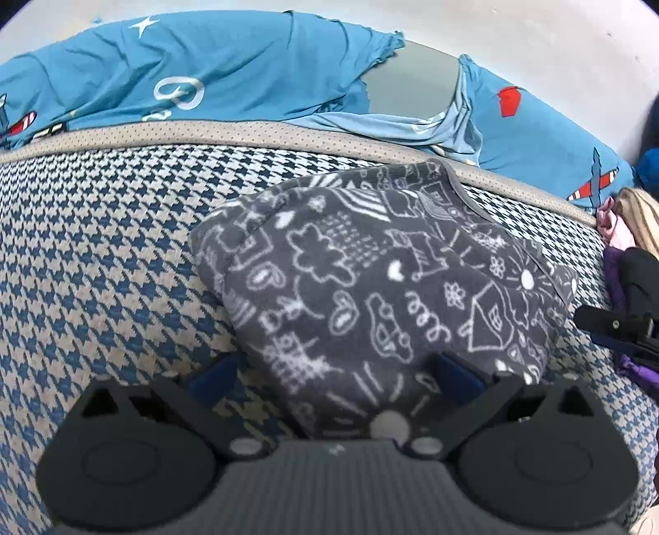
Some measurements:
Tell me how far into the scene the point at 165,163 sits, measured from the camera.
a) 28.9cm
b) 13.7cm

a

What's the camera depth reading for the point at 380,159?
a) 80.8cm
b) 16.8cm
c) 177.0cm
d) 36.8cm

d

How much distance lies between the point at 141,61 and the point at 225,87, point to point?
a) 13.4cm
b) 20.1cm

a

